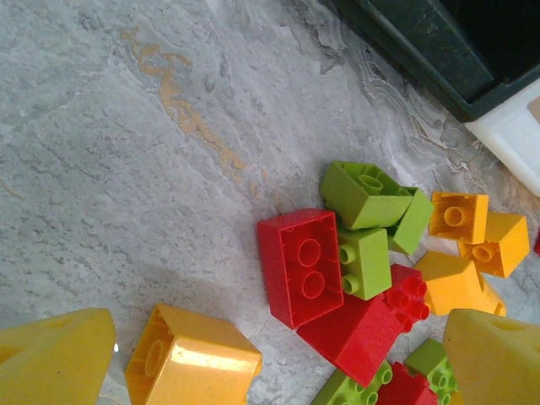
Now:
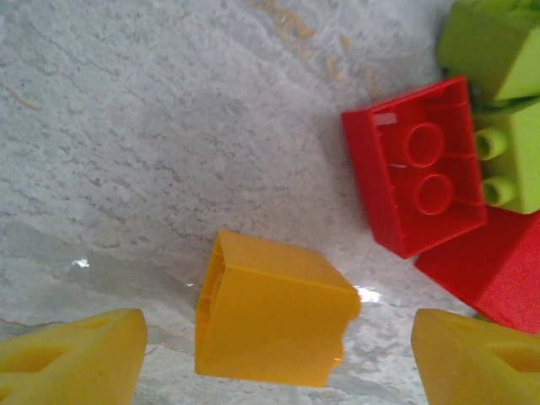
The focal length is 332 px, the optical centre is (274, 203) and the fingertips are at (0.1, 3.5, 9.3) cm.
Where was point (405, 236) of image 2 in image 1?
[293, 313]
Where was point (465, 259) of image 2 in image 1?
[329, 329]
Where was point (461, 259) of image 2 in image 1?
[327, 329]
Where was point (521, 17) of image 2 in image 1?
[366, 179]
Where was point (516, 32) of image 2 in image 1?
[362, 194]
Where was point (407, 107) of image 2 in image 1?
[300, 228]
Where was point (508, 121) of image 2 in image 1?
[357, 243]
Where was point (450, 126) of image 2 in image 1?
[325, 242]
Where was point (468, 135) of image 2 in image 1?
[335, 248]
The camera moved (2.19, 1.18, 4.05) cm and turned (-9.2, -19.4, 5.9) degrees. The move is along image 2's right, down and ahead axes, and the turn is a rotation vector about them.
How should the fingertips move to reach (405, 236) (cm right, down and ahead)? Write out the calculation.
In image 1: (293, 313)
Lens distortion: small
With the camera's turn undone = (293, 313) rotated by (9.2, 19.4, -5.9) degrees = (419, 254)
Disparity in y = 254 - 236 = 18 px
Pixels from centre = 254 - 203 = 51 px
Depth = (focal length · move down - pixels from centre · move ahead) / disparity = (332 · 1.18 - 51 · 4.05) / 18 = (391.76 - 206.55) / 18 = 185.21 / 18 = 10.3 cm
Right of the camera = (x - centre x) · depth / focal length = (405 - 274) · 10.3 / 332 = 4.1 cm
Down from the camera = (y - centre y) · depth / focal length = (236 - 203) · 10.3 / 332 = 1.0 cm
From the fingertips = (right, down, depth) - fingertips = (4.1, 1.0, 10.3) - (0.1, 3.5, 9.3) = (4.0, -2.5, 1.0) cm
If I closed now, would that point be between the fingertips? no
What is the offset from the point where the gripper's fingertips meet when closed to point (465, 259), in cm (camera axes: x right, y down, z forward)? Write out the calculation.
In image 1: (329, 329)
Lens distortion: small
With the camera's turn undone = (329, 329) rotated by (9.2, 19.4, -5.9) degrees = (462, 270)
Disparity in y = 270 - 259 = 11 px
Pixels from centre = 270 - 203 = 67 px
Depth = (focal length · move down - pixels from centre · move ahead) / disparity = (332 · 1.18 - 67 · 4.05) / 11 = (391.76 - 271.35) / 11 = 120.41 / 11 = 10.9 cm
Right of the camera = (x - centre x) · depth / focal length = (465 - 274) · 10.9 / 332 = 6.3 cm
Down from the camera = (y - centre y) · depth / focal length = (259 - 203) · 10.9 / 332 = 1.8 cm
From the fingertips = (right, down, depth) - fingertips = (6.3, 1.8, 10.9) - (0.1, 3.5, 9.3) = (6.2, -1.7, 1.6) cm
If I closed now, would that point be between the fingertips? no
